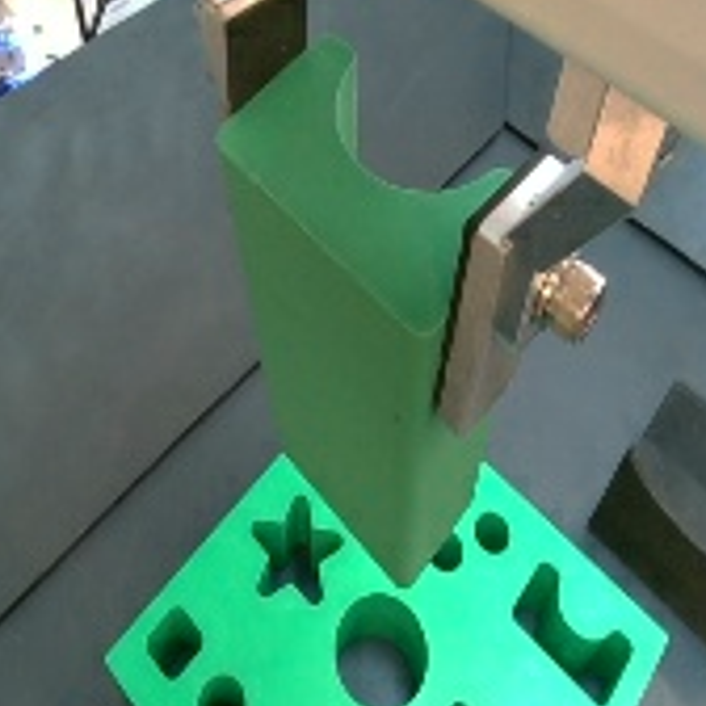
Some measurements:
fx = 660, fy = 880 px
Under 23 centimetres from the camera, pixel (x=111, y=687)? Return a boolean.
Answer:
false
What's the distance from my viewpoint to pixel (x=363, y=582) in centimetres? No need to be exact. Write numbers in words.
Answer:
thirty-nine centimetres
Is pixel (x=224, y=266) further away from the camera than pixel (x=603, y=577)? Return a boolean.
Answer:
true
Pixel (x=6, y=497): more than 70 centimetres from the lens or not? Return a boolean.
Answer:
false
